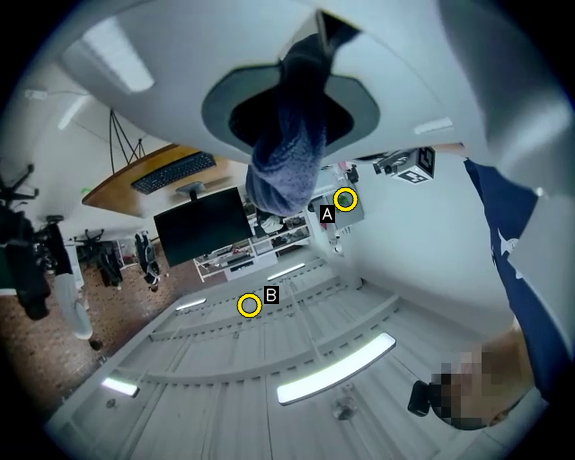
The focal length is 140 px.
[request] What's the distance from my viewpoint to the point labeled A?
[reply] Measured from the camera, the point labeled A is 4.3 feet away.
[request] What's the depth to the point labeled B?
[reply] As far as I can tell, the point labeled B is 11.2 feet from the camera.
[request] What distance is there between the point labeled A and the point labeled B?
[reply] The distance of the point labeled A from the point labeled B is about 11.7 feet.
